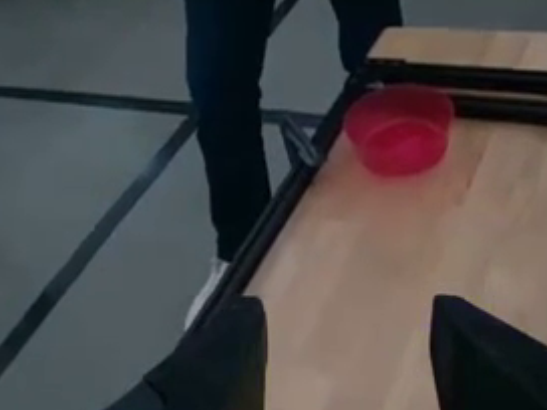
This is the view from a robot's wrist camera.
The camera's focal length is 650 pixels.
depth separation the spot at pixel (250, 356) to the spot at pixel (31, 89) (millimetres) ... 2592
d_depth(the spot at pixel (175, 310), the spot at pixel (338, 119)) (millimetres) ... 859
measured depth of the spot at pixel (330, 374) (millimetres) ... 546
